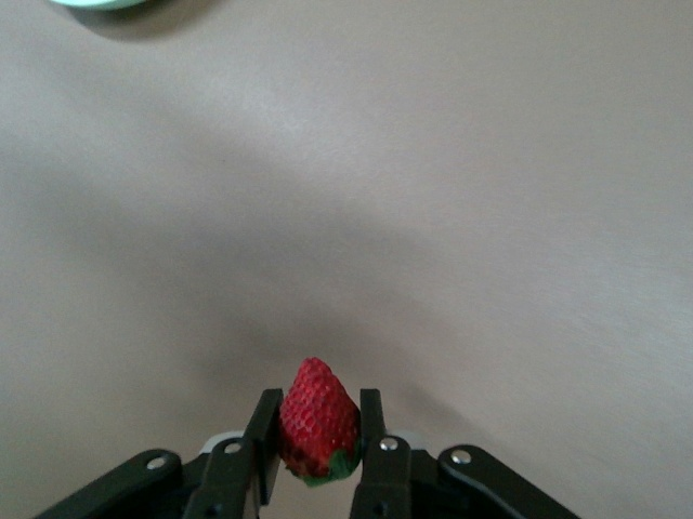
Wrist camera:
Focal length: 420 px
The actual length of the strawberry is close to 4.1 centimeters.
The real width of the strawberry is roughly 2.7 centimeters.
The estimated depth of the strawberry from the camera is 13.2 centimeters.
